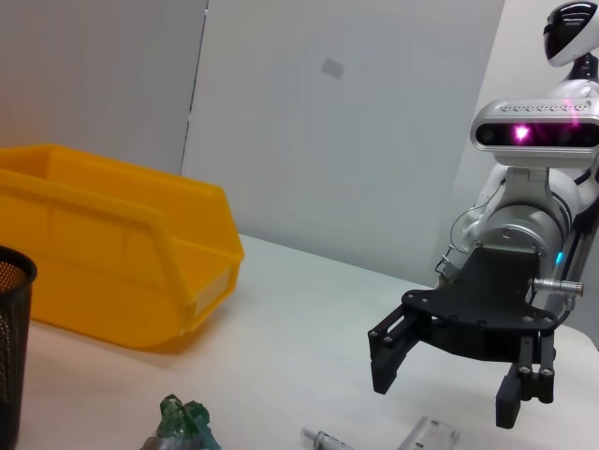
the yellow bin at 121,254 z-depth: 42.2 cm.
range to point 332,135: 81.1 cm.
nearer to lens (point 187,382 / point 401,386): Point 187,382.
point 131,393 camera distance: 39.4 cm.
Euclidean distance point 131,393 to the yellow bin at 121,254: 9.9 cm.
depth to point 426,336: 36.7 cm.
